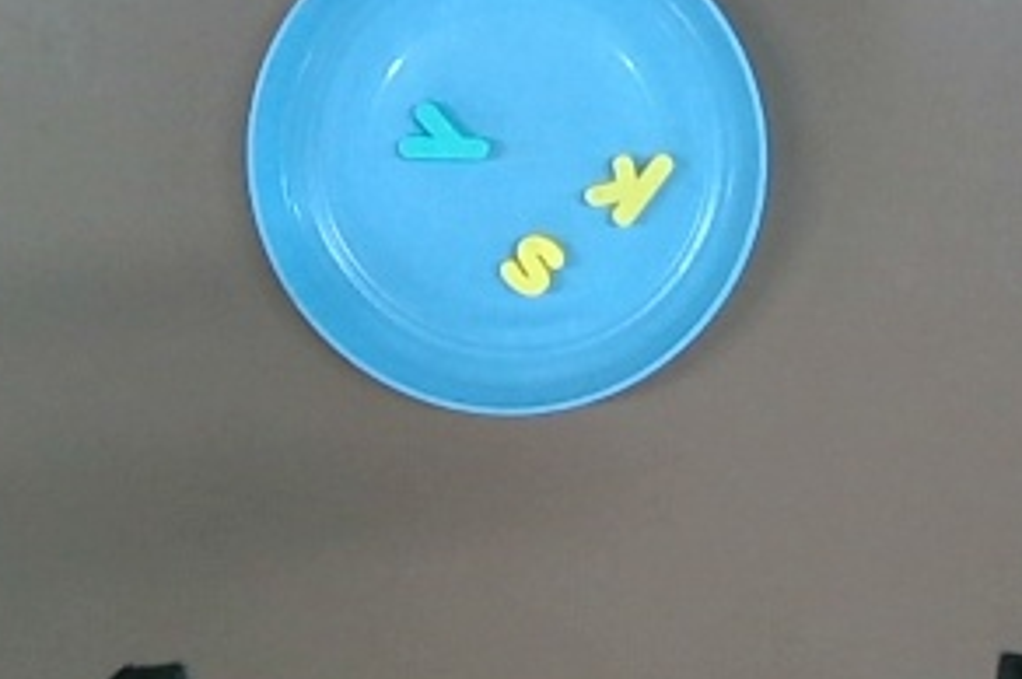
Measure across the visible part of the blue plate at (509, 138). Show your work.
Actual size ≈ 19.7 cm
Edges: (250, 157), (764, 157)
Size in the image = 764 - 250 = 514 px
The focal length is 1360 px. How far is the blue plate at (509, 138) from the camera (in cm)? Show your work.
Distance = focal length * actual size / size in the image = 1360 * 19.7 / 514 = 52.1 cm
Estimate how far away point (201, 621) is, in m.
0.56
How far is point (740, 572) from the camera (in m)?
0.56
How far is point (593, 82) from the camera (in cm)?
53.3
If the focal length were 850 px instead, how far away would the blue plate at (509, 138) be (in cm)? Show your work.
Distance = focal length * actual size / size in the image = 850 * 19.7 / 514 = 32.6 cm
